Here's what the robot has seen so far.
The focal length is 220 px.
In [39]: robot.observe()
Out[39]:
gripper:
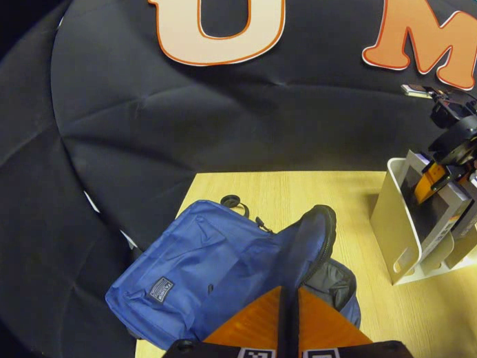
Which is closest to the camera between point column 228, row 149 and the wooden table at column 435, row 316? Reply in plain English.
The wooden table at column 435, row 316, it seems.

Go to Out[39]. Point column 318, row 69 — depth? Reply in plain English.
0.411 m, roughly.

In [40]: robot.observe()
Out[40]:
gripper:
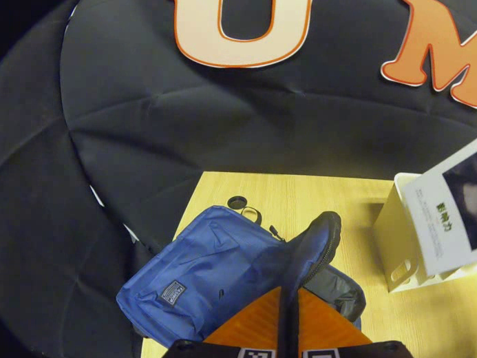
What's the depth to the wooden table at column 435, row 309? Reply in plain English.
Its depth is about 0.261 m.

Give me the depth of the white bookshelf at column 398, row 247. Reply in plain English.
It's about 0.353 m away.

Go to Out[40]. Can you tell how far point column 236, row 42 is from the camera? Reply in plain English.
Around 0.382 m.

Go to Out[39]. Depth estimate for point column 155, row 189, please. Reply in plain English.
0.737 m, roughly.

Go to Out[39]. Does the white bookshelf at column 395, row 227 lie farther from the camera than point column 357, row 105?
Nope

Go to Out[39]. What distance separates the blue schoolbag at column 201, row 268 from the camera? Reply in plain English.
About 0.325 m from the camera.

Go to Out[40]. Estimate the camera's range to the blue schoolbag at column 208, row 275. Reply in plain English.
I'd estimate 0.333 m.

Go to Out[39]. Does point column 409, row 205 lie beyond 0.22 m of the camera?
Yep

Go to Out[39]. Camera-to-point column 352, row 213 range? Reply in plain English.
It's about 0.511 m away.

